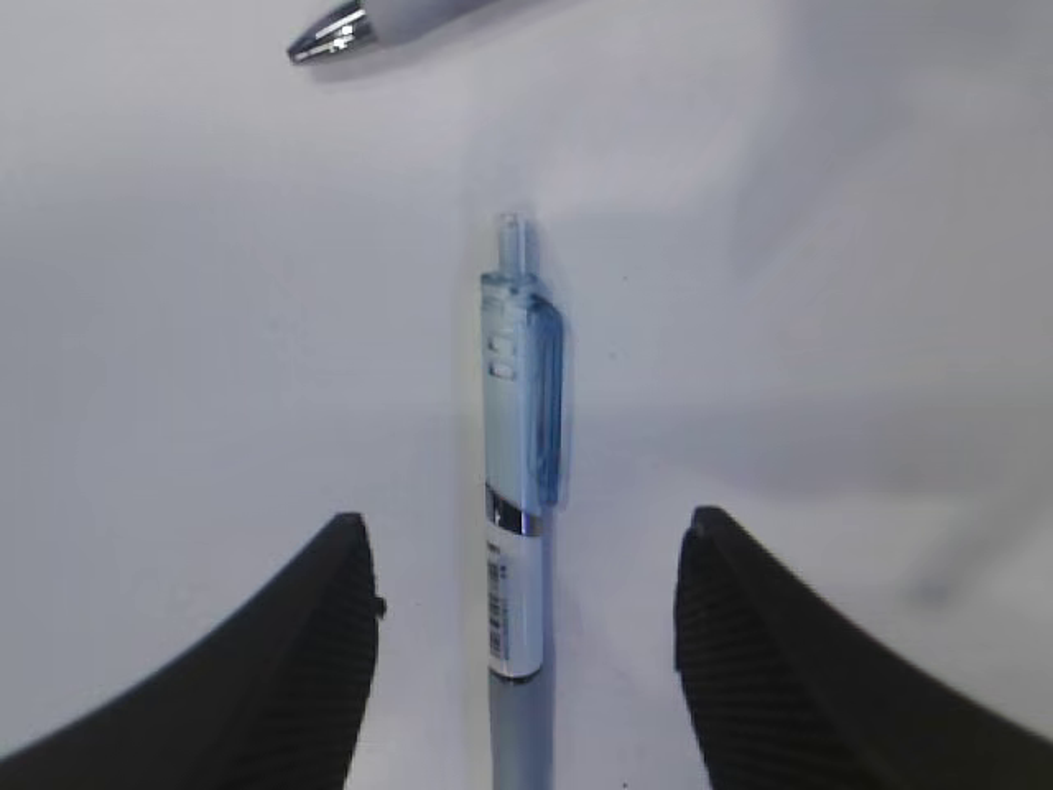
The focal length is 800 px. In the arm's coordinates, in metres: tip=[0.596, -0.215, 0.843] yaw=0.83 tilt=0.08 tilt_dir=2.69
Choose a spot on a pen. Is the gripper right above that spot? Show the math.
Pen: at (520, 320)
Spot straight below the gripper: (522, 429)
Error right in the image: about 0.000 m
Error up in the image: about 0.021 m
Image right, in the arm's axes = (cos(yaw), sin(yaw)) = (cos(0.83), sin(0.83)) = (0.675, 0.738)
Image up, in the arm's axes = (-sin(yaw), cos(yaw)) = (-0.738, 0.675)
Move = error right * image right + error up * image up = 0.000 * (0.675, 0.738) + 0.021 * (-0.738, 0.675) = (-0.015, 0.014) m
Target = tip + move = (0.596, -0.215) + (-0.015, 0.014) = (0.581, -0.201) m
Length of the move = sqrt((-0.015)^2 + 0.014^2) = 0.021 m
Lined up (within 0.02 m)? 0.021 >= 0.02, so no
